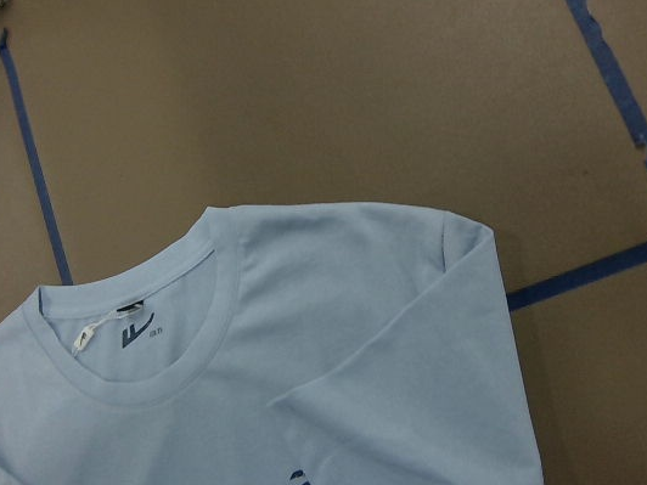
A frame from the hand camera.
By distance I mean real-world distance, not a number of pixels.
[INFO] line length the point at <462, 275> to the point at <428, 1>: 0.172 metres.
[INFO] the point at <367, 472> distance from the point at <74, 316>: 0.247 metres.
[INFO] line length the point at <147, 237> to the point at <144, 240>: 0.004 metres.
[INFO] the point at <74, 316> vs the point at <462, 275> nearer: The point at <462, 275>.
[INFO] the point at <428, 1> observed depth: 0.350 metres.
[INFO] closest to lens, the point at <147, 237> or the point at <347, 396>: The point at <347, 396>.
